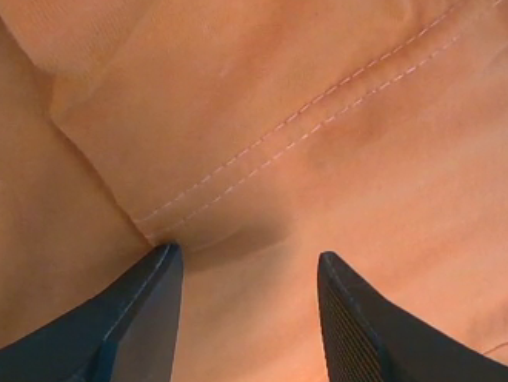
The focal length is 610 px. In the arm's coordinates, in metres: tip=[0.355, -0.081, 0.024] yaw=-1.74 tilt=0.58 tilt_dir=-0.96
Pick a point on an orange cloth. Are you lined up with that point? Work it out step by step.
Orange cloth: pixel (264, 40)
Spot straight below the gripper: (233, 248)
Gap right in the image ≈ 0.006 m
Gap up in the image ≈ 0.053 m
Image right, in the arm's axes = (cos(yaw), sin(yaw)) = (cos(-1.74), sin(-1.74)) = (-0.168, -0.986)
Image up, in the arm's axes = (-sin(yaw), cos(yaw)) = (0.986, -0.168)
Move = gap right · image right + gap up · image up = 0.006 · (-0.168, -0.986) + 0.053 · (0.986, -0.168) = (0.051, -0.015) m
Goal = tip + move = (0.355, -0.081) + (0.051, -0.015) = (0.406, -0.096) m
Distance to move = √(0.051² + (-0.015)²) = 0.053 m
Lined up (within 0.02 m)? 0.053 ≥ 0.02, so no
